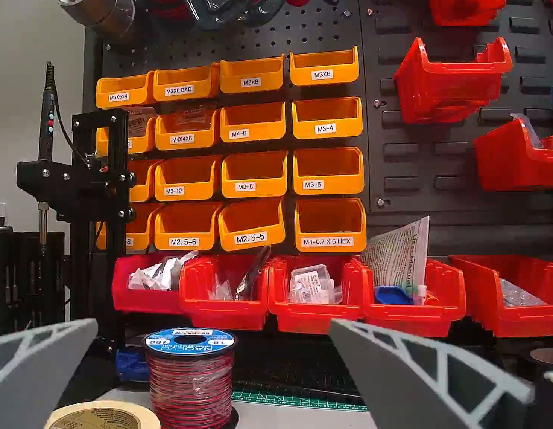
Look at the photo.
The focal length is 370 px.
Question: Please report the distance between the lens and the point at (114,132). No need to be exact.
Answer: 48 centimeters

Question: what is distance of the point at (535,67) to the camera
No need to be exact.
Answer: 55 centimeters

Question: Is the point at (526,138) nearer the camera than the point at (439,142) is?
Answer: yes

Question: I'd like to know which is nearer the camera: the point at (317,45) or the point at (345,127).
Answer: the point at (345,127)

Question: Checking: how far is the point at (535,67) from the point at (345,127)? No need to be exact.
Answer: 34 centimeters

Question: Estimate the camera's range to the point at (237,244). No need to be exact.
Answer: 50 centimeters

